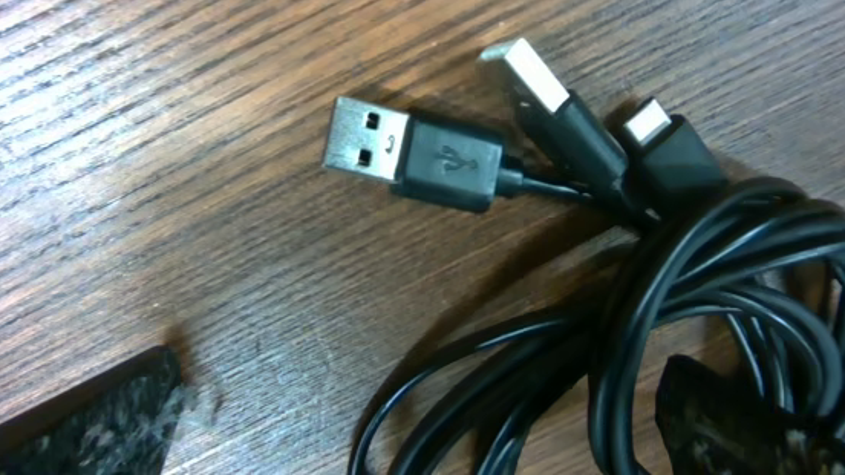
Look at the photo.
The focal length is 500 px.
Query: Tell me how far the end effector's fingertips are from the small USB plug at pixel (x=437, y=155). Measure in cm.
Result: 4.3 centimeters
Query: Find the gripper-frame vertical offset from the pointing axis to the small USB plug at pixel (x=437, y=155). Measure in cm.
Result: up by 4.2 centimeters
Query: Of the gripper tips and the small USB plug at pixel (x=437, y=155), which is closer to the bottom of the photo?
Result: the gripper tips
